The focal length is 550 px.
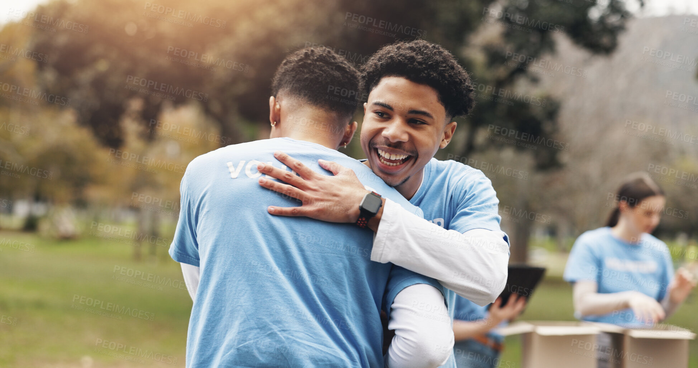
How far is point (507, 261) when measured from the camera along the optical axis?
200 cm

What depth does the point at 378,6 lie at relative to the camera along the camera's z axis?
31.2 feet

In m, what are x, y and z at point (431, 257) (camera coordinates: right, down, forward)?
(0.27, 0.24, 1.81)

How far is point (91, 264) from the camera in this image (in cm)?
2453

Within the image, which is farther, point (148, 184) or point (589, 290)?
point (148, 184)

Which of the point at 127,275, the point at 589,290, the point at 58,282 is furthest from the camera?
the point at 127,275

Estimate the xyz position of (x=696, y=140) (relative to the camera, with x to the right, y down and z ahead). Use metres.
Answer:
(14.02, -1.77, 22.09)

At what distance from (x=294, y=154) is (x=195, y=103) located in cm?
1356

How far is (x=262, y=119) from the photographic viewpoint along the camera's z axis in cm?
1182

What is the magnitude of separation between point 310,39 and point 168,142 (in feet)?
66.2

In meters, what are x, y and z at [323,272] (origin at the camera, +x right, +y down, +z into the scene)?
(-0.08, 0.28, 1.72)

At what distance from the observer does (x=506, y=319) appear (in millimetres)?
4355

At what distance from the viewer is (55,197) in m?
35.7

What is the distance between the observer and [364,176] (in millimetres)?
2023

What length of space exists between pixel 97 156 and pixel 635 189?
2871 centimetres

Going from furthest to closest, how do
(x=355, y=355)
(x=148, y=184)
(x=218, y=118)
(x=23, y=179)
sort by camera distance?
(x=148, y=184), (x=23, y=179), (x=218, y=118), (x=355, y=355)

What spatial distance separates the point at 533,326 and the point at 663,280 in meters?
1.40

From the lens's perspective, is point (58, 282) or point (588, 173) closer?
point (58, 282)

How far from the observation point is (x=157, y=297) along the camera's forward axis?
55.7ft

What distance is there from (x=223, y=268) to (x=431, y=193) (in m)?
0.97

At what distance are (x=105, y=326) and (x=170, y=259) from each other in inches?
672

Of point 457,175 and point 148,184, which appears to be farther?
point 148,184

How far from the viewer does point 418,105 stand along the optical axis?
7.03ft
